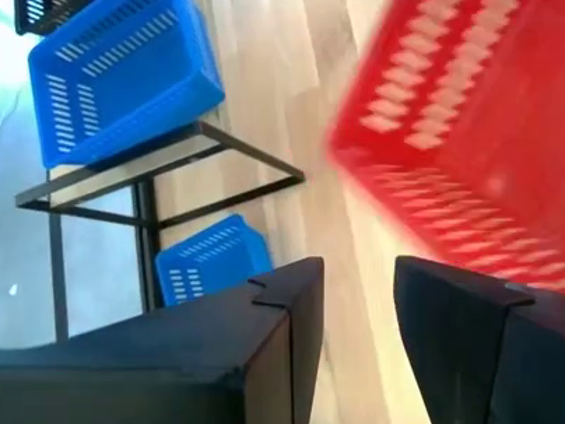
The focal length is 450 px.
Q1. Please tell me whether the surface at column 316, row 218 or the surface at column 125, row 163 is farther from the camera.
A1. surface at column 316, row 218

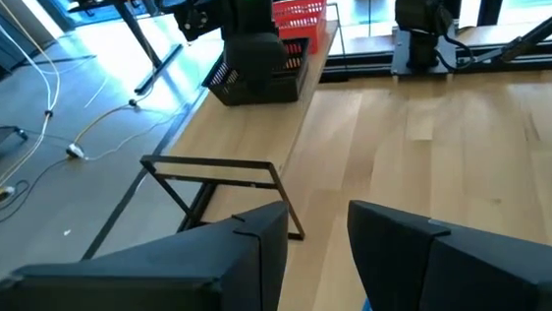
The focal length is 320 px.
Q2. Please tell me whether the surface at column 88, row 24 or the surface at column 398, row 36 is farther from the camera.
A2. surface at column 88, row 24

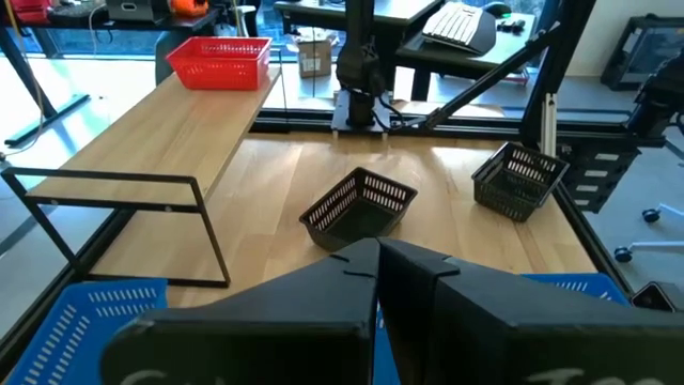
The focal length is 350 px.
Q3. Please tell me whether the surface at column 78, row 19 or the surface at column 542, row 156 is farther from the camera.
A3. surface at column 78, row 19

